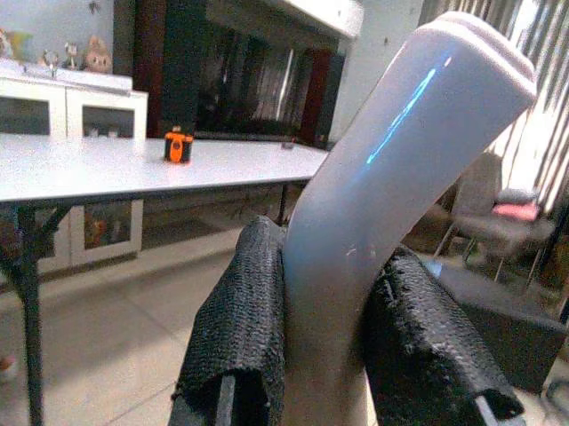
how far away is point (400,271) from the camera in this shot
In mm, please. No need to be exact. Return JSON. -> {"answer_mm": 72}
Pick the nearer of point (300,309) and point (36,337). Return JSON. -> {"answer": "point (300,309)"}
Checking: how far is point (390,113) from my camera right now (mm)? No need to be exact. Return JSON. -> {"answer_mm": 68}
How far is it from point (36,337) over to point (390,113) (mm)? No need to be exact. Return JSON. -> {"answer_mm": 960}
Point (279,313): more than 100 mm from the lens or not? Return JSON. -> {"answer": false}
